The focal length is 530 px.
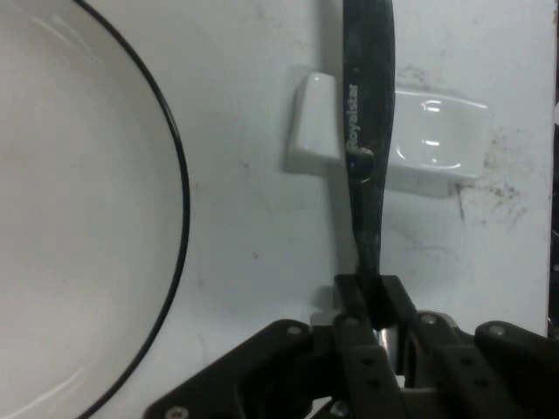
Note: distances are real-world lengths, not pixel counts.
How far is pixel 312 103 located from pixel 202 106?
0.045 meters

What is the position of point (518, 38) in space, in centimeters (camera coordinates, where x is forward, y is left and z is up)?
(22.0, -9.8, 7.0)

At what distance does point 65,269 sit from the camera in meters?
0.204

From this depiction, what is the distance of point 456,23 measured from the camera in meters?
0.218

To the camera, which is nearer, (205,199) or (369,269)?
(369,269)

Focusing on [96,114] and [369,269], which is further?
[96,114]

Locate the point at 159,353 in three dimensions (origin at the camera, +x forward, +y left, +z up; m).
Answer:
(0.210, 0.048, -0.057)

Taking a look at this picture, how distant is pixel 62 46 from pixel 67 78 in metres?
0.012

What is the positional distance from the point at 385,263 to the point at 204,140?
88 millimetres

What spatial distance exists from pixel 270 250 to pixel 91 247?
6.9 centimetres

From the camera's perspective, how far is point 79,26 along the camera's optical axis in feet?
0.661

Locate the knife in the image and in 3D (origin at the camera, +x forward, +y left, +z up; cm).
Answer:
(366,132), at (18.8, -3.1, 2.7)

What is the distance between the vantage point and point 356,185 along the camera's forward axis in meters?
0.189

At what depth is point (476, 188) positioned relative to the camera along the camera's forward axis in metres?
0.219

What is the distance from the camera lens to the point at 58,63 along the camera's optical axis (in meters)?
0.202

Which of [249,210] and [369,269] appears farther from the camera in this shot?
[249,210]

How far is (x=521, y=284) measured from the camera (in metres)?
0.221

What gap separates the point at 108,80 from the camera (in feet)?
0.668
